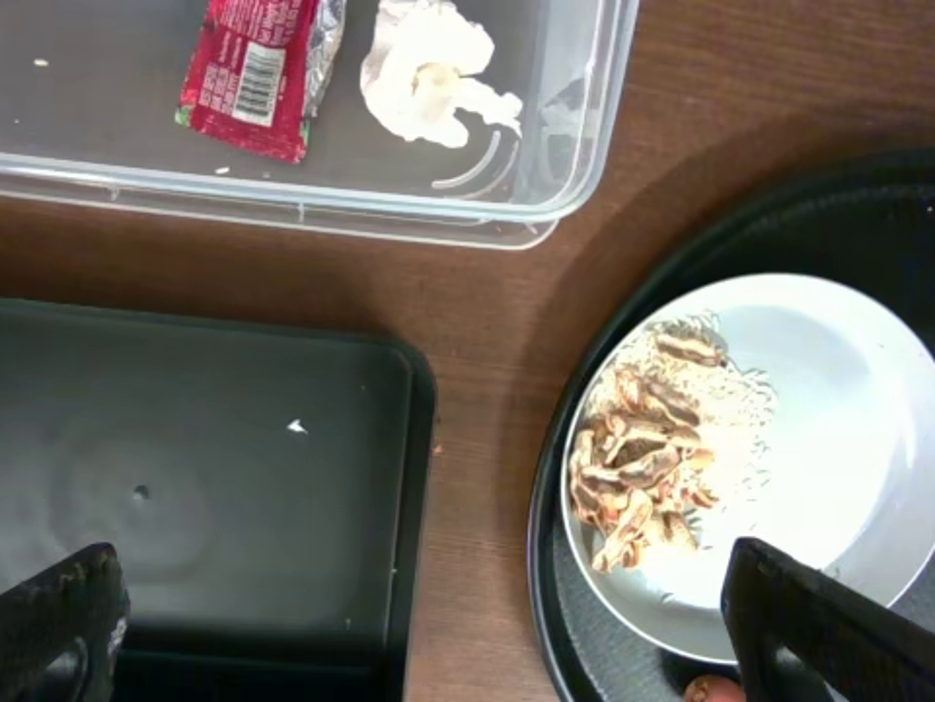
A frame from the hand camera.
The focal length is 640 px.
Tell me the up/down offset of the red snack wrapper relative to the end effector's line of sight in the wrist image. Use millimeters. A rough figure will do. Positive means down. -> -67
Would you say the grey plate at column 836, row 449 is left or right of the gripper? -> right
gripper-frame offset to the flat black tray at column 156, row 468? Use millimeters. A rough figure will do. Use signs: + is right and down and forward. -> -130, 110, 175
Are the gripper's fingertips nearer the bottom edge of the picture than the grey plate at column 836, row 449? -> yes
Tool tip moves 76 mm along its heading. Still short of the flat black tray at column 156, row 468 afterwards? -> yes
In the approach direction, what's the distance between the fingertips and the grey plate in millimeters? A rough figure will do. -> 185
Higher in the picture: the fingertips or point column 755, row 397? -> point column 755, row 397
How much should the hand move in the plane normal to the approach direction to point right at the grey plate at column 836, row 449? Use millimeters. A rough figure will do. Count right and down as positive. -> 199, 105
